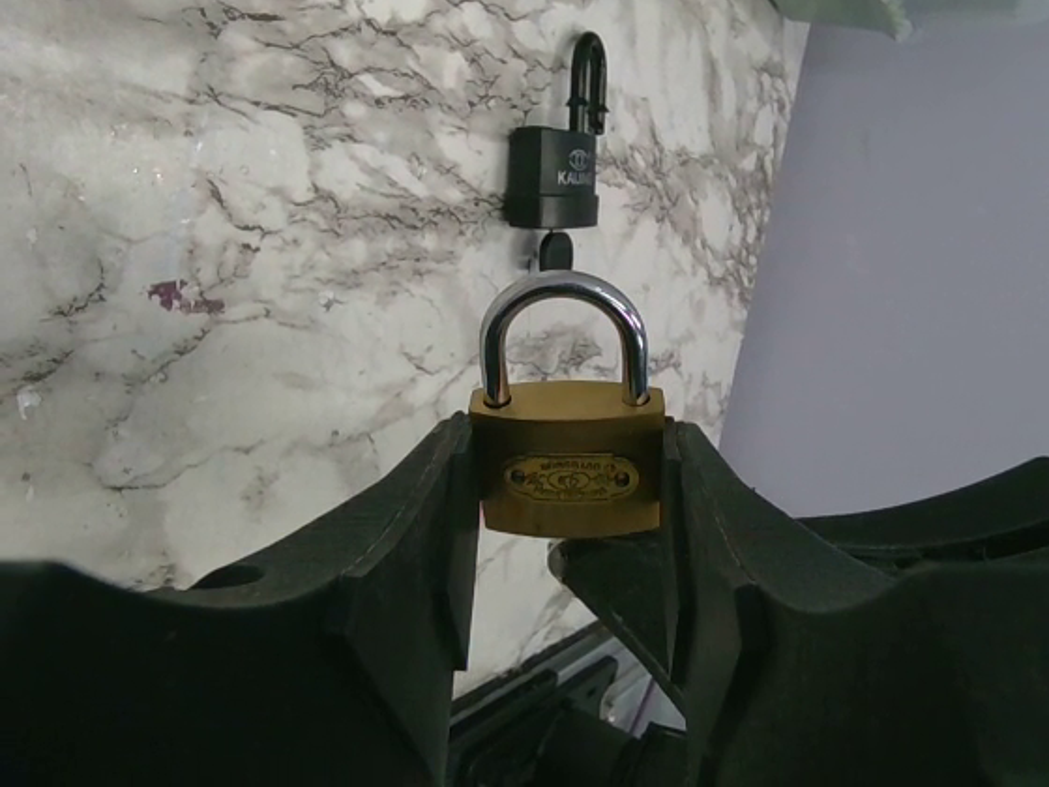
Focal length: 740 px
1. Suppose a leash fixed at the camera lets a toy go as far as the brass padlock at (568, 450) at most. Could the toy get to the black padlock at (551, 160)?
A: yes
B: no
B
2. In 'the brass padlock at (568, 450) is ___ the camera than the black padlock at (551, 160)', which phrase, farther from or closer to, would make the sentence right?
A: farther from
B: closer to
B
